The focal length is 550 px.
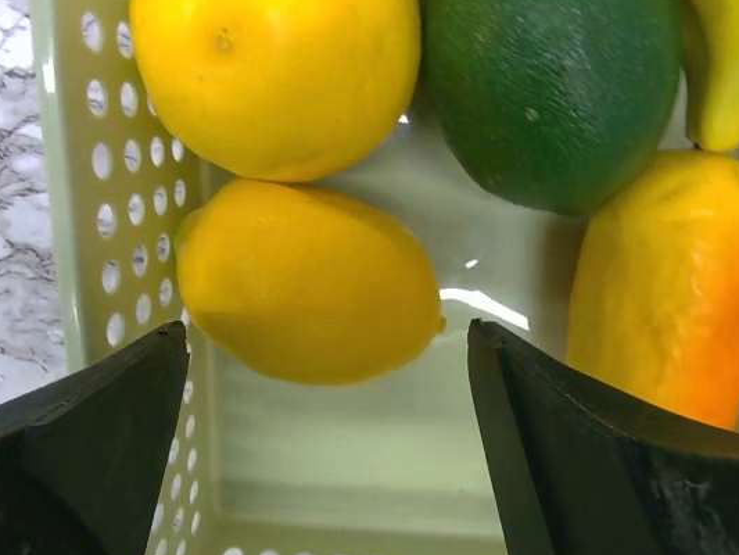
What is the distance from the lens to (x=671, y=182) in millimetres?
151

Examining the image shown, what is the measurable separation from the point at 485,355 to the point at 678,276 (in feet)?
0.207

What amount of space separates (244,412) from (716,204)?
0.184 metres

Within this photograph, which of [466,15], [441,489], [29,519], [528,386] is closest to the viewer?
[29,519]

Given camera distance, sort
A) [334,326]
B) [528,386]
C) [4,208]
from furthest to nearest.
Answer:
[4,208] → [334,326] → [528,386]

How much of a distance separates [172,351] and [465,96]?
0.317ft

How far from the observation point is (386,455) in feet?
0.770

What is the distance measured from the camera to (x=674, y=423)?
7.9cm

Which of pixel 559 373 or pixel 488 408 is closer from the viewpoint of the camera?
pixel 559 373

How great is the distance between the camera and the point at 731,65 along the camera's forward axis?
0.446 feet

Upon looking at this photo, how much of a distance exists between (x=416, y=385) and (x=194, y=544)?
4.30 inches

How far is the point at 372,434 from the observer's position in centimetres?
23.2

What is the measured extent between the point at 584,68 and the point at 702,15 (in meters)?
0.036

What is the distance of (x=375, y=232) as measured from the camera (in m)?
0.151

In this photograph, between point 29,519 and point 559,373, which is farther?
point 559,373

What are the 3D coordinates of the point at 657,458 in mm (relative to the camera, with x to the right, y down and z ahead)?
(31, 20, 60)

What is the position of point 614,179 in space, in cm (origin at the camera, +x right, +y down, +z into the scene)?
(6.5, -2.6, 14.6)

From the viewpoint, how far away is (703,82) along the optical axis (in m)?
0.141

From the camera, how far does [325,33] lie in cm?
11.8

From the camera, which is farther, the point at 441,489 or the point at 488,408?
the point at 441,489

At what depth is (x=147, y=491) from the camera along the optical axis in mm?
118

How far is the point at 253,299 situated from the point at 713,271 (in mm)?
125

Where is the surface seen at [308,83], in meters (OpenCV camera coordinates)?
(-0.014, -0.044, 0.122)
